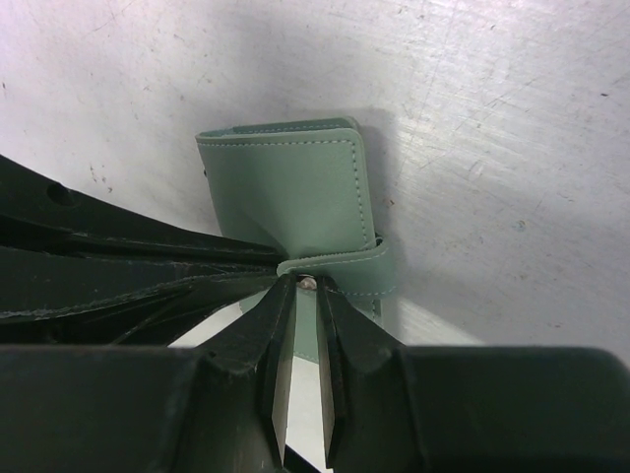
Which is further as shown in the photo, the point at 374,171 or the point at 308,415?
the point at 308,415

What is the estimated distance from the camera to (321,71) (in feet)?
0.43

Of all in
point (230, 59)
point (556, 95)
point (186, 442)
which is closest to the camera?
point (186, 442)

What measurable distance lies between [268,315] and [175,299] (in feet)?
0.17

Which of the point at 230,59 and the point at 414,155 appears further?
the point at 230,59

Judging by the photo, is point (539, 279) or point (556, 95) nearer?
point (556, 95)

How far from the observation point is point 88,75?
20.6 centimetres

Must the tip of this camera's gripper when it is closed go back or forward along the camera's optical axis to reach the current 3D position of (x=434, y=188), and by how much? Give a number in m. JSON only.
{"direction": "back", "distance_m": 0.021}

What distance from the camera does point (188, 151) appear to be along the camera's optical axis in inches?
7.35

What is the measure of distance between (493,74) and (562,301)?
0.237 feet

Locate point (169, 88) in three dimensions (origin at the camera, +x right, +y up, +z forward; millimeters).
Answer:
(-65, 67, 176)

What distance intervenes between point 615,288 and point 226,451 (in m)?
0.12

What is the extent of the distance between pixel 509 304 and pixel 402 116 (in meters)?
0.07

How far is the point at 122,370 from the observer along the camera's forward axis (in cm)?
3.2

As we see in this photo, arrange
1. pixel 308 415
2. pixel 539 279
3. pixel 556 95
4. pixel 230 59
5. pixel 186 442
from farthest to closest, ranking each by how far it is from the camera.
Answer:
pixel 308 415 → pixel 230 59 → pixel 539 279 → pixel 556 95 → pixel 186 442

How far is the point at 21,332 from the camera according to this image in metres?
0.11

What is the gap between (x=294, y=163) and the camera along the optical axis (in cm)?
13.6

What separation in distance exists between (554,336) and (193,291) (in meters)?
0.12

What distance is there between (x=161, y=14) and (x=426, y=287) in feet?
0.51

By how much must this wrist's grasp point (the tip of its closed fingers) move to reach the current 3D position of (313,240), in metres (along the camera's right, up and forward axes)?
(0.003, 0.017, -0.001)

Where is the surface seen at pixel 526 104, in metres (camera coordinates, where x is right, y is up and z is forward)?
(0.058, 0.035, 0.104)

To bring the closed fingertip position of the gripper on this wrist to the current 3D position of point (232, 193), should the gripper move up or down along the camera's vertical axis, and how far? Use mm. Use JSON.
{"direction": "up", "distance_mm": 36}

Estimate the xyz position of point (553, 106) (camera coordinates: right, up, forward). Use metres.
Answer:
(0.063, 0.034, 0.101)

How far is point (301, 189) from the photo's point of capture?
0.460 ft

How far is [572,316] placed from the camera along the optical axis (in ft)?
0.40

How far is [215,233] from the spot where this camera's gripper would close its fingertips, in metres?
0.07

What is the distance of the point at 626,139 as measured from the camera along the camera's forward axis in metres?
0.10
